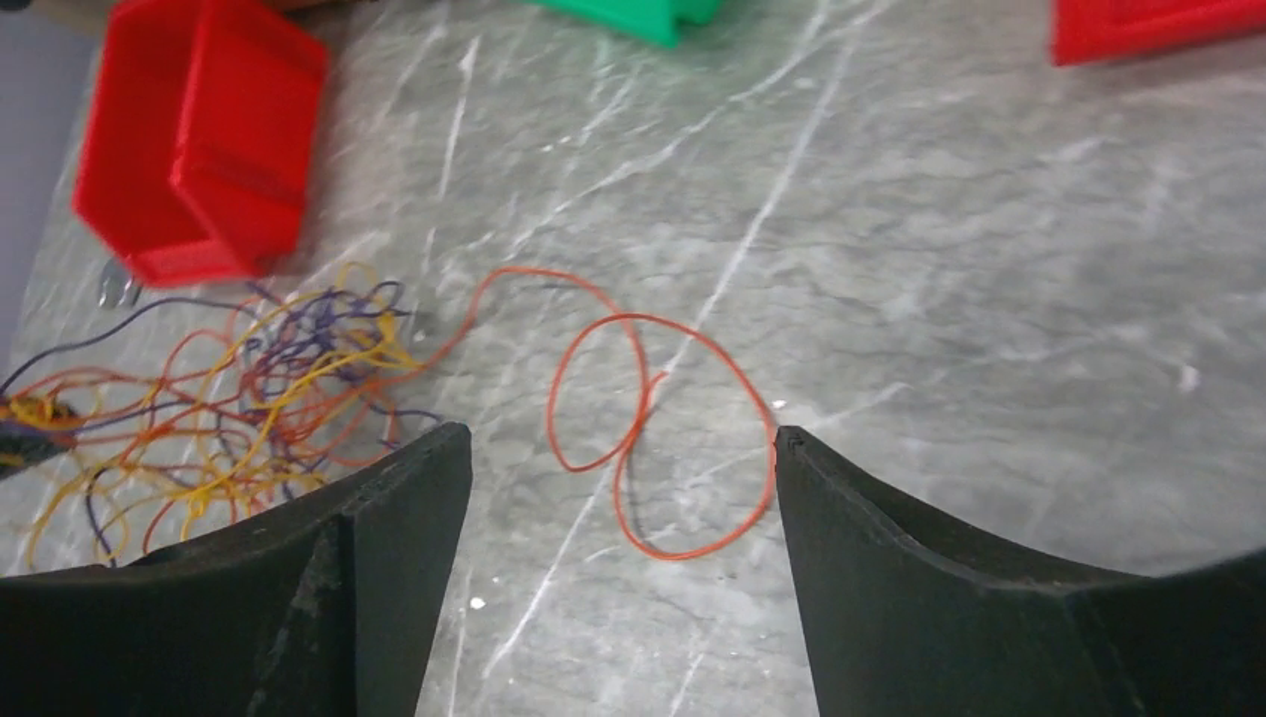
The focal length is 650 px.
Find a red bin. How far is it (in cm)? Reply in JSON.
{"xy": [191, 187], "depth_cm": 35.3}
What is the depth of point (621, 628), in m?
0.271
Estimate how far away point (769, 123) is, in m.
0.280
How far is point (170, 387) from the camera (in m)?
0.456
